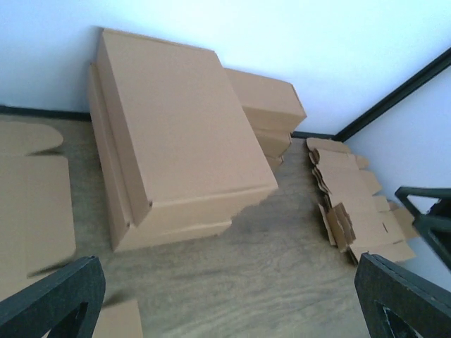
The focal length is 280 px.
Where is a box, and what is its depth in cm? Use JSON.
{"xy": [275, 142], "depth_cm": 57.0}
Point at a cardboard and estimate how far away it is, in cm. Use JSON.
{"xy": [270, 101], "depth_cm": 52.7}
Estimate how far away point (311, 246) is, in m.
0.609
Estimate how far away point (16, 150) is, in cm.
40.4
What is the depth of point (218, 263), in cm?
48.0
